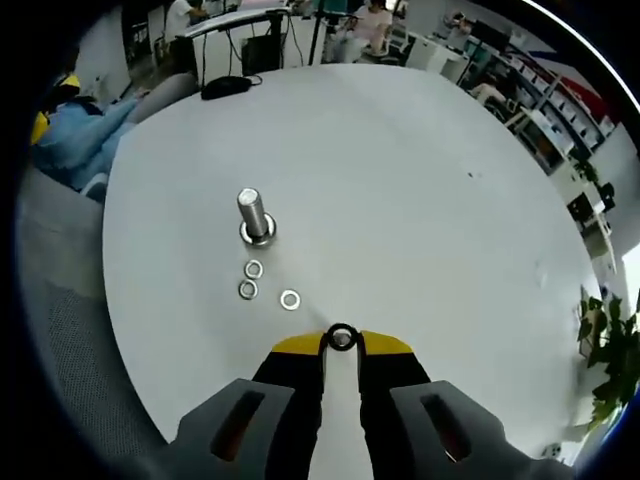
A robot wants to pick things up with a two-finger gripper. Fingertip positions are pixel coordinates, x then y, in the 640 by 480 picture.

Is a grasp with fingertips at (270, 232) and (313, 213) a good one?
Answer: No

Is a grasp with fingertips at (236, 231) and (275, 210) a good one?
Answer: Yes

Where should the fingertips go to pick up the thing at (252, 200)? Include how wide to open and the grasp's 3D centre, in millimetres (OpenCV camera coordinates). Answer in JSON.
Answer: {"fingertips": [[233, 226], [277, 211]], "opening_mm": 41, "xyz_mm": [-68, -18, 172]}

